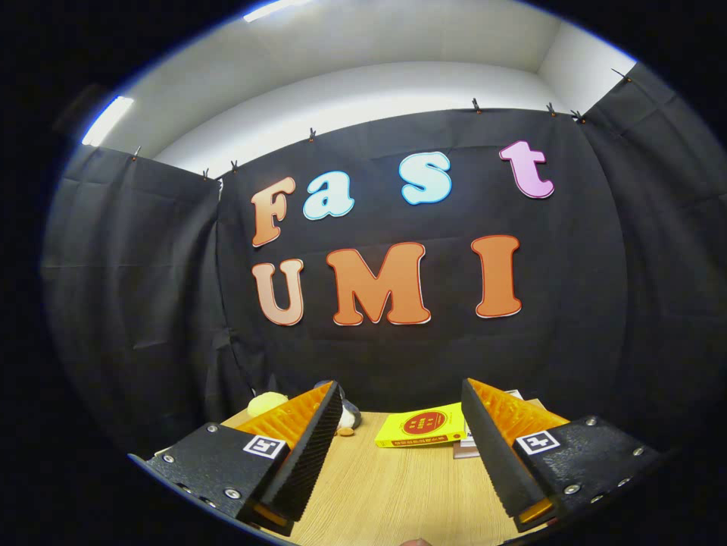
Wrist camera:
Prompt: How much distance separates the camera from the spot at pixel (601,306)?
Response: 22.5 in

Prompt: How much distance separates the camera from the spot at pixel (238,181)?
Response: 49.6 in

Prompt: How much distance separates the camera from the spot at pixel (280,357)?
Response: 42.0 in

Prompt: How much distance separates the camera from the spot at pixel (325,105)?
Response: 44.0 in

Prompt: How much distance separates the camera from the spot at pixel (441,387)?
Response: 30.5 in

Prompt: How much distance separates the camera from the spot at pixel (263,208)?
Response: 44.9 in

